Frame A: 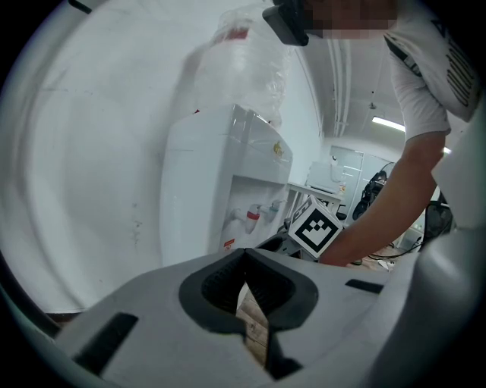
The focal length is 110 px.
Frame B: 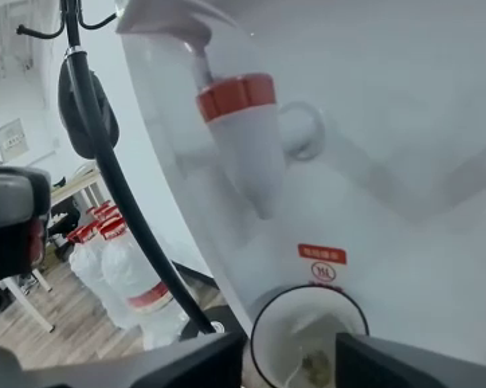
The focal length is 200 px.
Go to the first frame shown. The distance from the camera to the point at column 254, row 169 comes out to 19.5 cm.
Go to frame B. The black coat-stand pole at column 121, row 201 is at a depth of 49.2 cm.
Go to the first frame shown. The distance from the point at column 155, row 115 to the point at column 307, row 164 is 191.1 cm.
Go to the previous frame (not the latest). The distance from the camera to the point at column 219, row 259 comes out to 8.3 cm.
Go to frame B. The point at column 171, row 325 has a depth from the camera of 71.2 cm.
